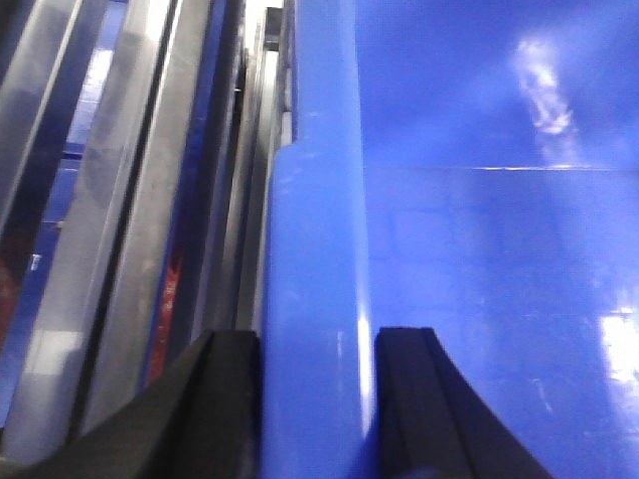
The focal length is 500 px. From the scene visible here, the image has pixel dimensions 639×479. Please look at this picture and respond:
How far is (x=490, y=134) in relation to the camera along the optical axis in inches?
11.31

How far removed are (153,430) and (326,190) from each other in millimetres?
55

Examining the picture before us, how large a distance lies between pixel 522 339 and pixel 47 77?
12.69 inches

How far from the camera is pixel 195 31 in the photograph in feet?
1.138

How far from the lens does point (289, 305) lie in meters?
0.092

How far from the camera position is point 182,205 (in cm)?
29.0

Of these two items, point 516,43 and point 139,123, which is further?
point 139,123

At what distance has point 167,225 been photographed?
277 millimetres

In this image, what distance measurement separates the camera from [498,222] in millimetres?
309

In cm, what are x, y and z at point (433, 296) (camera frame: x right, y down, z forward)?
(6.4, 3.2, 28.5)

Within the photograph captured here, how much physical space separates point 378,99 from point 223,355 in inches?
7.54

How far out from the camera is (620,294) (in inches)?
11.75

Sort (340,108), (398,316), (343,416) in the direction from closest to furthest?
(343,416)
(340,108)
(398,316)

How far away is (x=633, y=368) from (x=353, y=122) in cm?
24.3

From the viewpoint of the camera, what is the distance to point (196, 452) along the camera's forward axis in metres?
0.076

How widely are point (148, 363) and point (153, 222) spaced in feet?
0.248

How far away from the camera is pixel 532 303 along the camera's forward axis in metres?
0.292

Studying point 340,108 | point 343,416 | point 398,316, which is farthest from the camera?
point 398,316

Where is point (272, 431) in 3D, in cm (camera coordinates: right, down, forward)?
(-0.8, 3.2, 8.4)

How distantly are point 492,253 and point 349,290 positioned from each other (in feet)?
0.757

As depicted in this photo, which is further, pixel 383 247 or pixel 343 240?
pixel 383 247

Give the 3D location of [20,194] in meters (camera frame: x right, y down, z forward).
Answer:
(-0.159, -0.024, 0.263)
